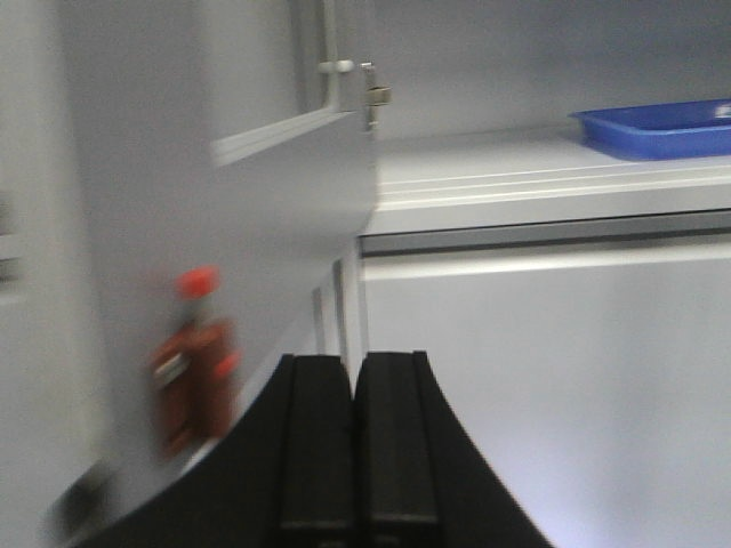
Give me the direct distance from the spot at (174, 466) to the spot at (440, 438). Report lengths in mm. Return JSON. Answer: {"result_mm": 100}
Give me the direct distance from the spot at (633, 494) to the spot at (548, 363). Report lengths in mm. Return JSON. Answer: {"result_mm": 190}
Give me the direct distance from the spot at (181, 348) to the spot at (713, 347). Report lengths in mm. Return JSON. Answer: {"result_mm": 594}
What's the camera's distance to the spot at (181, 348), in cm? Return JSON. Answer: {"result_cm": 15.7}
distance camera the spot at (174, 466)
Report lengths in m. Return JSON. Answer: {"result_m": 0.157}
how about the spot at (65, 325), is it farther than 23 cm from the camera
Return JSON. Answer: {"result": false}
